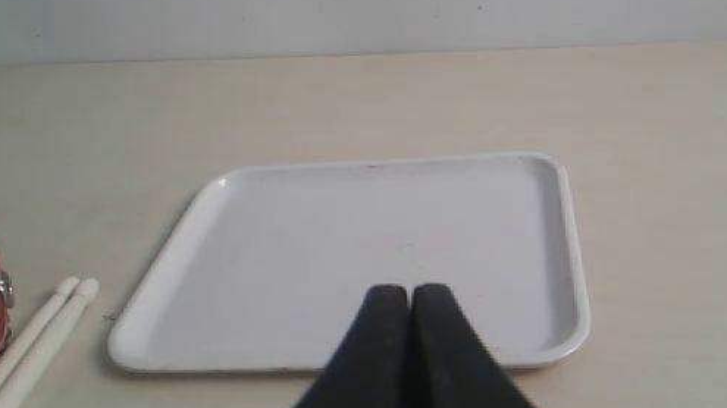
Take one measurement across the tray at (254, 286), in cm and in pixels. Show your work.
Actual size: about 26.1 cm
Edge pixels: (151, 266), (579, 258)
Size in the image = sqrt((579 - 151)^2 + (266 - 258)^2) = 428 px
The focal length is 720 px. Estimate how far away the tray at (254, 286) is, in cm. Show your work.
Depth = focal length * actual size / size in the image = 720 * 26.1 / 428 = 43.9 cm
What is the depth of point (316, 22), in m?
0.73
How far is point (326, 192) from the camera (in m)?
0.51
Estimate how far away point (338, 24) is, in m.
0.73
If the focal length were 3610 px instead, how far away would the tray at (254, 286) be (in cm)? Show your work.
Depth = focal length * actual size / size in the image = 3610 * 26.1 / 428 = 220.1 cm
